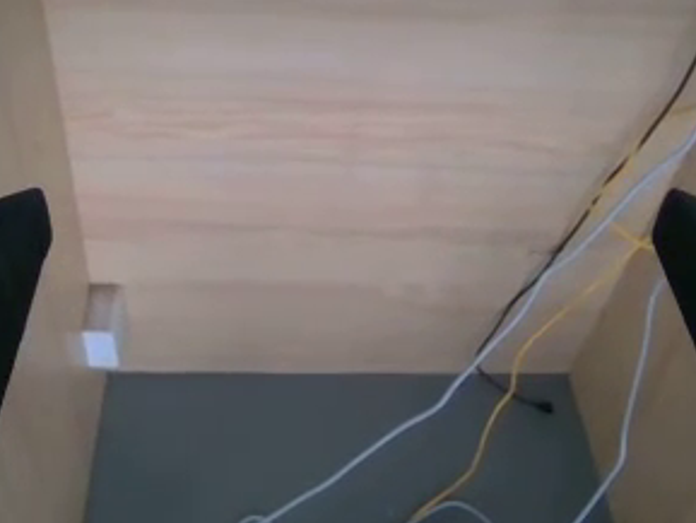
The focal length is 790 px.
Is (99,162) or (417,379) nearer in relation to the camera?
(99,162)

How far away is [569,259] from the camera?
3.550 ft

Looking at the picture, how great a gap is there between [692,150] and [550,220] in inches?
7.33

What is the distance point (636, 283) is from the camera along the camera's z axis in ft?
3.53

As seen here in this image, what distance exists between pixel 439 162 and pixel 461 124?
0.194 feet

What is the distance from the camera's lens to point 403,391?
1227 millimetres

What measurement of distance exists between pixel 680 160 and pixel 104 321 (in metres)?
0.74

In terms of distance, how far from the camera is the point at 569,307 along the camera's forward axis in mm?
1158

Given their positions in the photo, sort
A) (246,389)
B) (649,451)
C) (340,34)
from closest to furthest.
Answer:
(340,34) → (649,451) → (246,389)

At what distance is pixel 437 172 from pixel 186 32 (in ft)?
1.14

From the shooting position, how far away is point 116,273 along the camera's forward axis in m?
1.02

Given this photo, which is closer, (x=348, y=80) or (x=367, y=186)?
(x=348, y=80)

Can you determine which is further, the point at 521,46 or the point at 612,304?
the point at 612,304

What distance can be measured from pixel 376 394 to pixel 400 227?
320 millimetres

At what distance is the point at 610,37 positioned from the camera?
841mm

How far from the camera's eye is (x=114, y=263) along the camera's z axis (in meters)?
1.00

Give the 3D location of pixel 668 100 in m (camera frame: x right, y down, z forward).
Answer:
(0.361, -0.182, 0.905)

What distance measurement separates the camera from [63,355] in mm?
893

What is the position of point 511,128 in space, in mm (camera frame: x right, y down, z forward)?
(189, -152, 919)

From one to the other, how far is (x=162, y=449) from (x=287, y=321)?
25.7 cm

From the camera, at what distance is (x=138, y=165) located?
0.89m

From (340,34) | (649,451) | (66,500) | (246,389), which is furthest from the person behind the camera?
(246,389)

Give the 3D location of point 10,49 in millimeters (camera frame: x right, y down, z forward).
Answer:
(-281, -176, 633)
